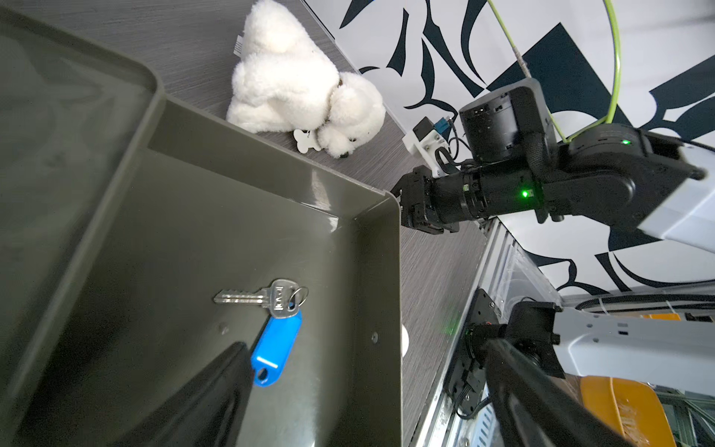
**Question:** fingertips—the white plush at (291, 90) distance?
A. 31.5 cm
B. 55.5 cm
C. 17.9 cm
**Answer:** A

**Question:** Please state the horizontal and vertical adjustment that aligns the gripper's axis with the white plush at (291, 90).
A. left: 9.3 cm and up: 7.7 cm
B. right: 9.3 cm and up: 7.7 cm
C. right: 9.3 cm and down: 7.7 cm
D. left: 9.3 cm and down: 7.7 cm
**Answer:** A

